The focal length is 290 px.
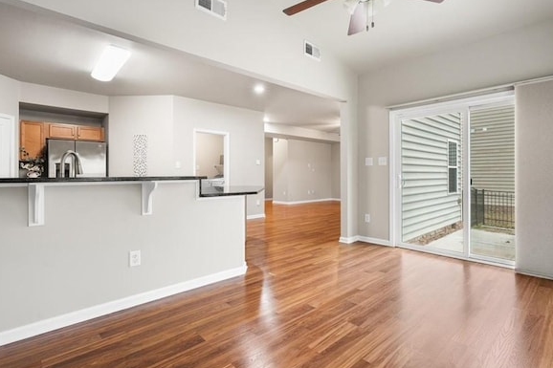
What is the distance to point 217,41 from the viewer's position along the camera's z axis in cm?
288

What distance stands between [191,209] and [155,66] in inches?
95.8

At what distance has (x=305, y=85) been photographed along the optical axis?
392 cm

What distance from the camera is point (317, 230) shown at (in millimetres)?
5690

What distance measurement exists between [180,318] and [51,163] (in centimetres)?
476

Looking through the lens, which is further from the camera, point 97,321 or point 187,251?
point 187,251

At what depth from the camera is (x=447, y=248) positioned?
4046 mm

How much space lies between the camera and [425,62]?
4.10m

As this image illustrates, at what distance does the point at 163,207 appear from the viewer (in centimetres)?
262

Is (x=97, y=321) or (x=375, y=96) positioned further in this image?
(x=375, y=96)

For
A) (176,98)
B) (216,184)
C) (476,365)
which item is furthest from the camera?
(216,184)

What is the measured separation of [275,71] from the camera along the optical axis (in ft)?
11.3

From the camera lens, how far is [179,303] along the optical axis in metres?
2.49

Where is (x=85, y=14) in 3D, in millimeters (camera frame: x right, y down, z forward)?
(-1380, -1223, 2105)

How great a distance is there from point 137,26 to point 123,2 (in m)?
0.18

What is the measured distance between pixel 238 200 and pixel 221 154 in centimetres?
733

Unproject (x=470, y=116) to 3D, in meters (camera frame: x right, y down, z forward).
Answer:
(2.44, -0.86, 3.79)

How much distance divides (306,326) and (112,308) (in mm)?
1543

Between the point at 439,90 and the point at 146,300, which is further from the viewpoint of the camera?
the point at 439,90

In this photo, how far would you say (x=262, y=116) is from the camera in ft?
23.8

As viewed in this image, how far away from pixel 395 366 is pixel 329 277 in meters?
1.46

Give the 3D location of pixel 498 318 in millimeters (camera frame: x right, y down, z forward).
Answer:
(1656, 1006, 2230)

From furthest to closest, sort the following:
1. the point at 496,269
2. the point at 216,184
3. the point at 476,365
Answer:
the point at 216,184 → the point at 496,269 → the point at 476,365
